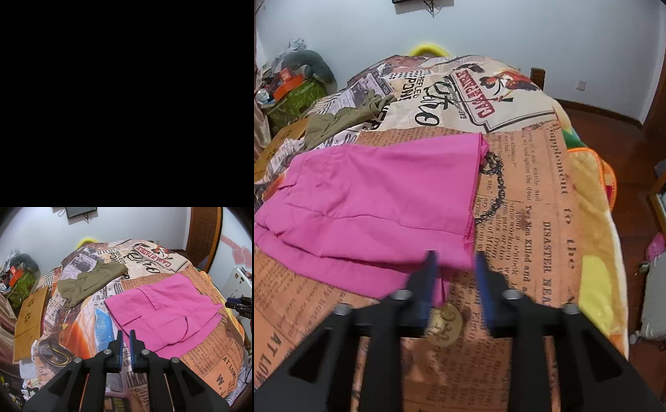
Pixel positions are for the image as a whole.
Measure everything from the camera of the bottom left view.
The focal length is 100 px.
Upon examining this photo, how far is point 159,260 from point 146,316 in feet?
1.280

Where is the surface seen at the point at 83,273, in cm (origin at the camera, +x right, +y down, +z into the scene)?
(-21.3, -17.3, 43.1)

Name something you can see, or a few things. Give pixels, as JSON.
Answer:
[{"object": "green box", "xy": [22, 286]}, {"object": "wooden tray", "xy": [30, 320]}, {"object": "printed bedspread", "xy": [217, 348]}]

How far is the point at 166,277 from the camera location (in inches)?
14.76

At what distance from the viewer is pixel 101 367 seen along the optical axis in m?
0.059

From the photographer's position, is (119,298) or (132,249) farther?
(132,249)

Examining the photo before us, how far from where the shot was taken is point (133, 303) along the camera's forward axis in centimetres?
24.2

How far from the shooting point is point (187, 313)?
0.218m

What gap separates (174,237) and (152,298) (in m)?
2.166

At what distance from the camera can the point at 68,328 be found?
0.847 ft

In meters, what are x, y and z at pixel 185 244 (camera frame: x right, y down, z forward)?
(1.416, -1.534, 1.621)

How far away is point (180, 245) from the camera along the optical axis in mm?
1690

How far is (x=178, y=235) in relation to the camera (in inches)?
57.20

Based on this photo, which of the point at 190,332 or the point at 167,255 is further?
the point at 167,255

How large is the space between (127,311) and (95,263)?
447mm

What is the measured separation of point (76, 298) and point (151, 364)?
36.5cm

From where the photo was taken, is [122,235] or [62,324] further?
[122,235]

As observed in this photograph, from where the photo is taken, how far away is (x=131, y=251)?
523 mm
